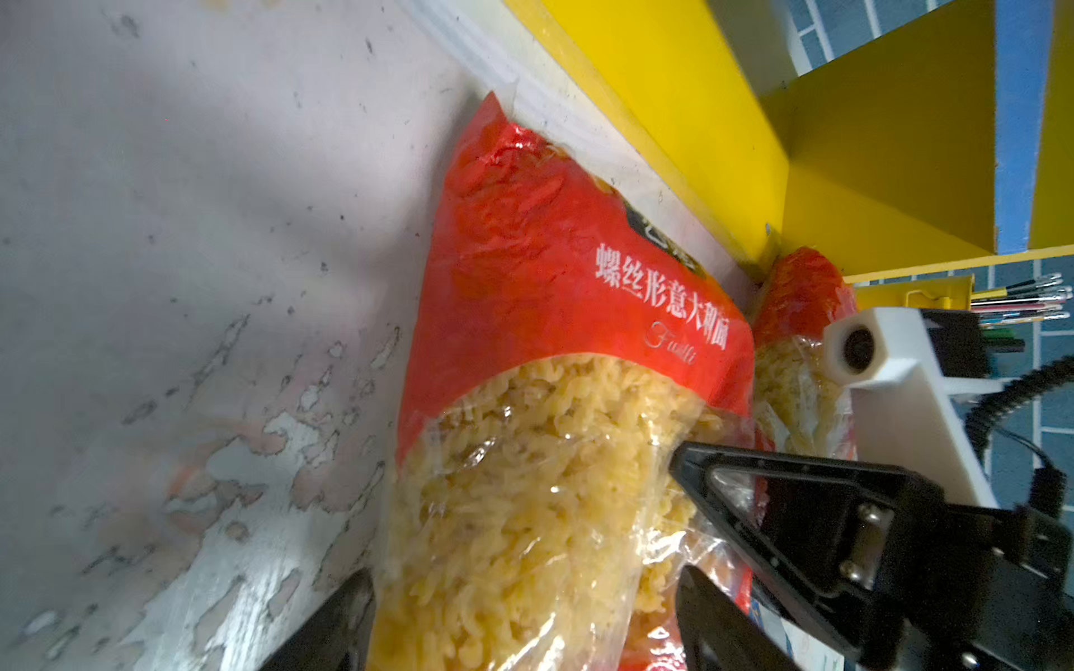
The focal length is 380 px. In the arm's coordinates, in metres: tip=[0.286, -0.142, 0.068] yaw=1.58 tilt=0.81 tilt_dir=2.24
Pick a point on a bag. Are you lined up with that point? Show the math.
Bag: at (579, 343)
Where the gripper would land, going straight down: (490, 565)
Error right in the image ≈ 0.033 m
Error up in the image ≈ 0.057 m
Image right, in the arm's axes = (cos(yaw), sin(yaw)) = (cos(1.58), sin(1.58)) = (-0.009, 1.000)
Image up, in the arm's axes = (-sin(yaw), cos(yaw)) = (-1.000, -0.009)
Move = error right · image right + error up · image up = 0.033 · (-0.009, 1.000) + 0.057 · (-1.000, -0.009) = (-0.057, 0.032) m
Goal = tip + move = (0.286, -0.142) + (-0.057, 0.032) = (0.229, -0.110) m
Length of the move = √((-0.057)² + 0.032²) = 0.065 m
Lined up (within 0.02 m)? 0.065 ≥ 0.02, so no
